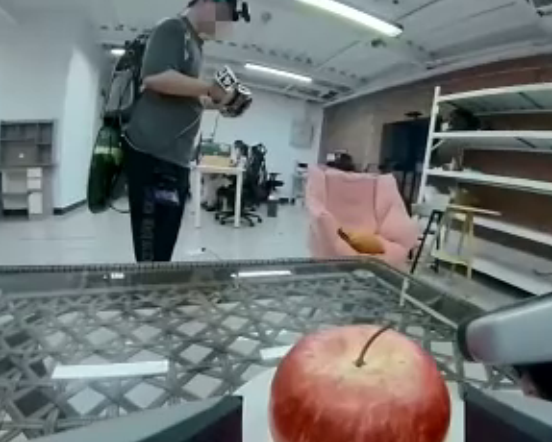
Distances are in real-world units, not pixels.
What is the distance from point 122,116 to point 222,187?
3314 mm

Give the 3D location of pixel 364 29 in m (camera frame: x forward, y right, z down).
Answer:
(3.533, 1.057, -2.658)

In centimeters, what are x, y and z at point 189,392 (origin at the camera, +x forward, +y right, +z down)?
(20.3, -7.1, 12.7)

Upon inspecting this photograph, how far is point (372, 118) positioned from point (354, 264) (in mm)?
5397

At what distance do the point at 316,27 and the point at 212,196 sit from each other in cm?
305.0

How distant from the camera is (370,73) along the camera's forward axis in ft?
17.049

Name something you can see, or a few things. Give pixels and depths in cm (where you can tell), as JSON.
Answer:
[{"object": "red apple", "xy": [362, 412]}, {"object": "person", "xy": [164, 125], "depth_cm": 125.4}]

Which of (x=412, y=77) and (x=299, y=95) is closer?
(x=412, y=77)

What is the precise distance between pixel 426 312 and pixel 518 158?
335.3 centimetres

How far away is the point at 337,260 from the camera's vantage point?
0.493 m

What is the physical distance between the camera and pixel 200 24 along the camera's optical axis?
4.244ft

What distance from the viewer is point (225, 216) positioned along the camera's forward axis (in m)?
4.435

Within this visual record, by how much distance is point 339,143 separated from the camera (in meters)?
6.046

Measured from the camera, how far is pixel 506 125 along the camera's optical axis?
2.597 m

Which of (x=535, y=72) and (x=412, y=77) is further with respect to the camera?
(x=412, y=77)

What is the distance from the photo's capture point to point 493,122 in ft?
9.061

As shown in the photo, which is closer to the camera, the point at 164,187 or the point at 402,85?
the point at 164,187

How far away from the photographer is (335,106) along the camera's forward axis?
620.2cm
